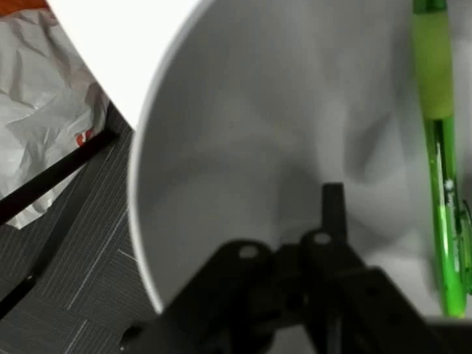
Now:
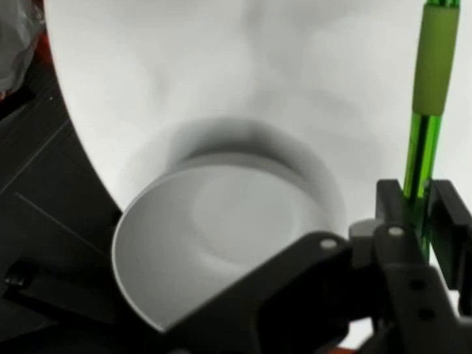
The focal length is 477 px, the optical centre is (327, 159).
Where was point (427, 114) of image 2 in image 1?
moved
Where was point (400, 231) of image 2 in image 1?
on the gripper
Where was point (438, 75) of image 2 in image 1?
moved
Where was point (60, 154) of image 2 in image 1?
hidden
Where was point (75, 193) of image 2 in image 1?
hidden
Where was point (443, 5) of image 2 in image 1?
moved
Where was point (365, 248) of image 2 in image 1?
on the gripper
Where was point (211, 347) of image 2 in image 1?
on the gripper
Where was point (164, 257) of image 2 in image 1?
hidden
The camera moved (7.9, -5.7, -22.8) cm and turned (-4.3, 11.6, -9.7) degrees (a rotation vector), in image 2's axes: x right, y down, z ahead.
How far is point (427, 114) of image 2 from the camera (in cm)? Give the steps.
Same point in image 1: it moved, so can't triangulate
Depth: about 16.0 cm
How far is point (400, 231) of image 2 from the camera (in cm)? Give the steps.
Same point in image 1: it moves with the camera, so can't triangulate
Depth: about 12.7 cm
